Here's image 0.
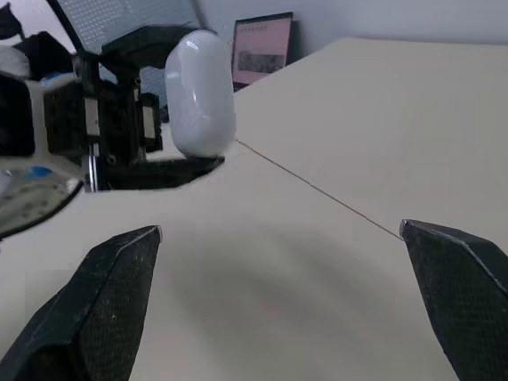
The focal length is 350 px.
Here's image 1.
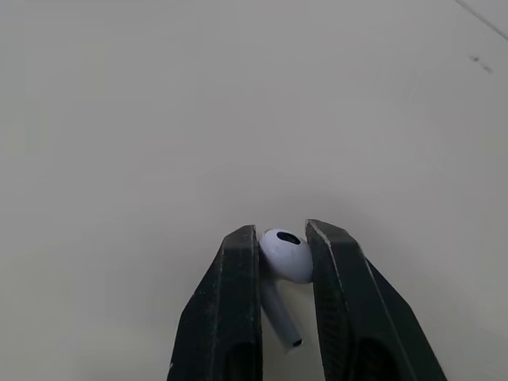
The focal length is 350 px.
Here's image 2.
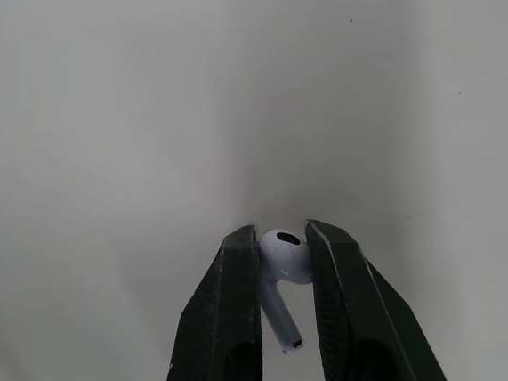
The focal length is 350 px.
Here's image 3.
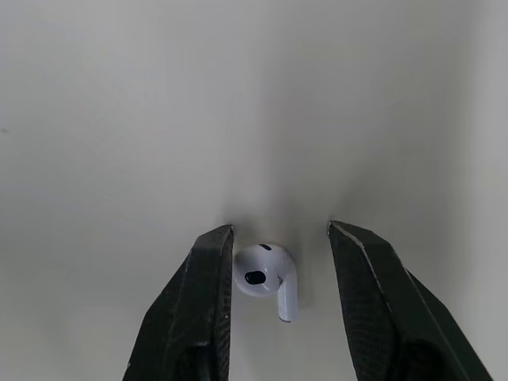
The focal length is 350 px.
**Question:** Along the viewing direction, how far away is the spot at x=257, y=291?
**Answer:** Seen from the camera, the spot at x=257, y=291 lies at a depth of 4.2in.

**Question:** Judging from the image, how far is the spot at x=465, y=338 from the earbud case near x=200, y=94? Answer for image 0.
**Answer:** The spot at x=465, y=338 and the earbud case near x=200, y=94 sit about 4.7in from each other.

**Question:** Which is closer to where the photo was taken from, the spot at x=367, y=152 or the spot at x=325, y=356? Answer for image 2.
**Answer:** From the camera's viewpoint, the closer of the spot at x=367, y=152 and the spot at x=325, y=356 is the spot at x=325, y=356.

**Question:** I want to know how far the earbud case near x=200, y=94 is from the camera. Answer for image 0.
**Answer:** The earbud case near x=200, y=94 is at a depth of 5.5in.

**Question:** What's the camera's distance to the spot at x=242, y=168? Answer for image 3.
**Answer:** Looking through the camera, the spot at x=242, y=168 is about 3.8in away.

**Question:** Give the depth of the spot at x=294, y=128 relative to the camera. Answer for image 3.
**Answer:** The spot at x=294, y=128 is at a depth of 3.6in.

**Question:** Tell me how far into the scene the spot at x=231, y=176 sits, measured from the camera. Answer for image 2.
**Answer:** Relative to the camera, the spot at x=231, y=176 sits at a depth of 3.9in.

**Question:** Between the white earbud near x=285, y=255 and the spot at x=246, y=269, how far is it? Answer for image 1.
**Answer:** A straight line from the spot at x=246, y=269 to the white earbud near x=285, y=255 would be 0.7in long.

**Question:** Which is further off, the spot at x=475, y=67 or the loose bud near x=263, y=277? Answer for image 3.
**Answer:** As for the spot at x=475, y=67 and the loose bud near x=263, y=277, the farther away is the loose bud near x=263, y=277.

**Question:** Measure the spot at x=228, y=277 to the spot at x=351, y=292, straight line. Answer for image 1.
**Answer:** Measured in 3D, the distance from the spot at x=228, y=277 to the spot at x=351, y=292 is 1.0in.

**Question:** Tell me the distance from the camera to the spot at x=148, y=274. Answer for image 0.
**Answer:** Measured from the camera, the spot at x=148, y=274 is 3.7in away.

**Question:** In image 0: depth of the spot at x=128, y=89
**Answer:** The distance from the camera to the spot at x=128, y=89 is 8.0in.

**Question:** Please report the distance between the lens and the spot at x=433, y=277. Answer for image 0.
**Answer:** The distance from the camera to the spot at x=433, y=277 is 3.3in.

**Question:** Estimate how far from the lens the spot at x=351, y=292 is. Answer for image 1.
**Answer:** Measured from the camera, the spot at x=351, y=292 is 2.6in away.

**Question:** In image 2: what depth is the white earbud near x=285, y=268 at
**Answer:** The depth of the white earbud near x=285, y=268 is 3.5in.

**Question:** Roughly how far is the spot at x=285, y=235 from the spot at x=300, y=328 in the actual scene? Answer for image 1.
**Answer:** The spot at x=285, y=235 and the spot at x=300, y=328 are 1.1in apart.

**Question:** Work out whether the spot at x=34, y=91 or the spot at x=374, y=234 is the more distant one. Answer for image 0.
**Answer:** Measured from the camera, the farther of the spot at x=34, y=91 and the spot at x=374, y=234 is the spot at x=374, y=234.

